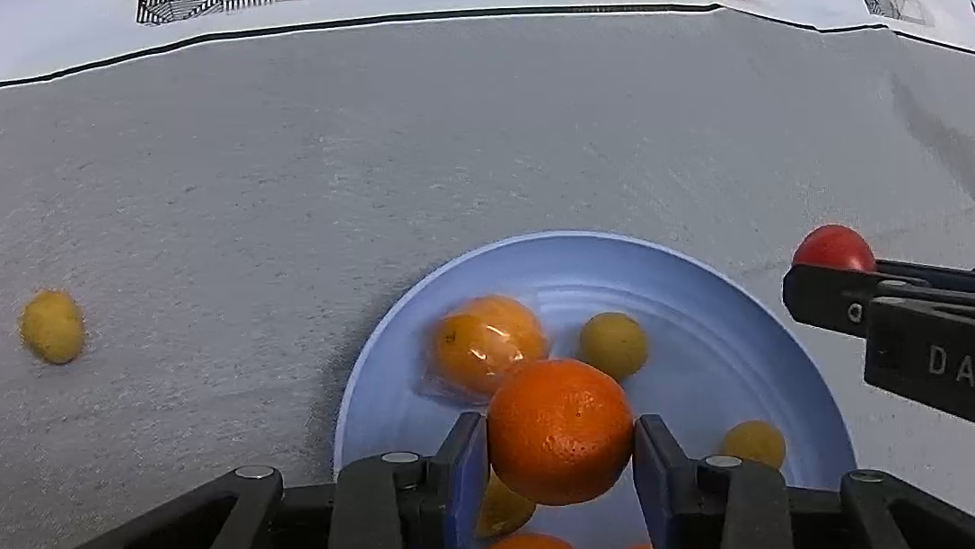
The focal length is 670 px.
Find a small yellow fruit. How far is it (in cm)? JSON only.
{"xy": [52, 326], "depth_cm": 19.2}
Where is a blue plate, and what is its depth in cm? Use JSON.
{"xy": [797, 377], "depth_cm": 27.3}
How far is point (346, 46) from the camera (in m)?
0.341
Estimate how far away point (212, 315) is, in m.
0.237
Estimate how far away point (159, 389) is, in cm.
21.4
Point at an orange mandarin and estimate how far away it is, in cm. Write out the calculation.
Position in the image: (562, 429)
Endpoints: (561, 358), (561, 505)
Size in the image = 505 - 358 = 147 px
True size: about 3.4 cm
Distance = focal length * true size / size in the image = 670 * 3.4 / 147 = 15.5 cm
